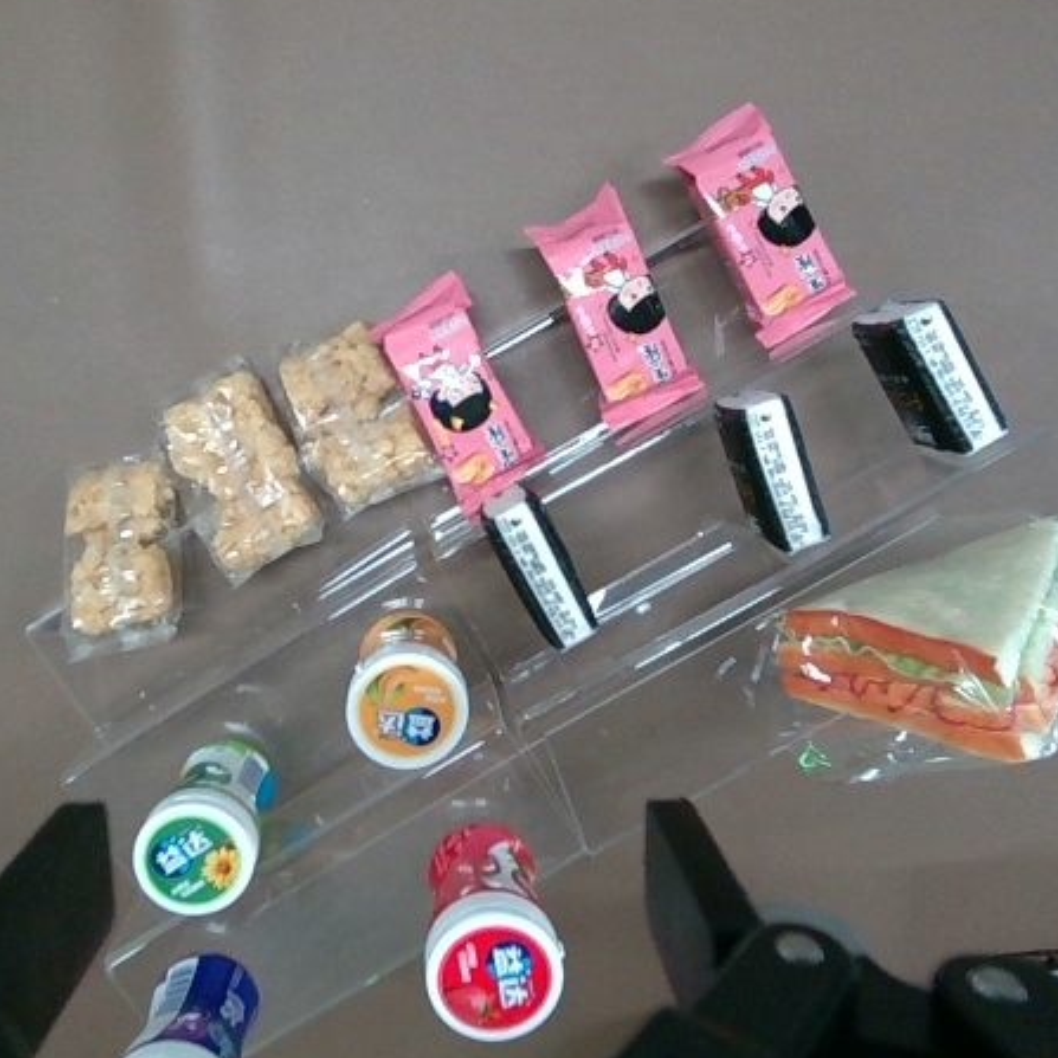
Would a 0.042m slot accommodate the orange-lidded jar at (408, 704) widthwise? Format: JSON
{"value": false}

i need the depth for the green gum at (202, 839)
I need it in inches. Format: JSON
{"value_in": 16.3}

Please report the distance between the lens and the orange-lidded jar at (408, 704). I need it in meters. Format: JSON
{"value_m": 0.411}

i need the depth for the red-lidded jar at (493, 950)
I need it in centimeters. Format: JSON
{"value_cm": 35.7}

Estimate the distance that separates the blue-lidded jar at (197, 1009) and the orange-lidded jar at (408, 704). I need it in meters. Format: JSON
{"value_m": 0.161}

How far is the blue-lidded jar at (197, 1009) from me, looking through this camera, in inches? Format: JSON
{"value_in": 15.6}

